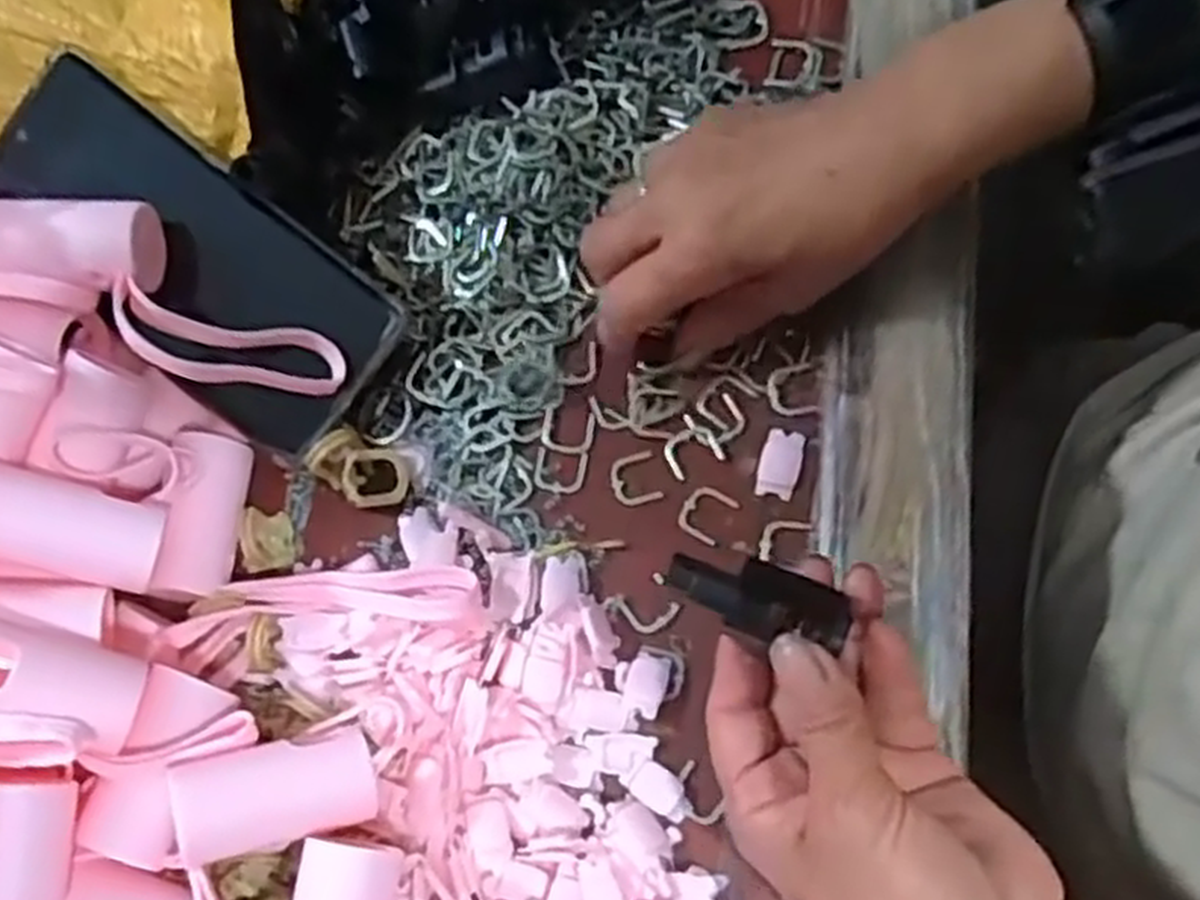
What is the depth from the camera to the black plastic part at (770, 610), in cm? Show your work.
Opposite edges: (665, 570), (850, 633)
Actual size parallel to the image plane ≈ 5.7 cm
Size in pixels = √((850 - 665)² + (633 - 570)²) = 195 px
Focal length ≈ 1030 px
Depth = focal length × actual size / size in pixels = 1030 × 5.7 / 195 = 30.1 cm
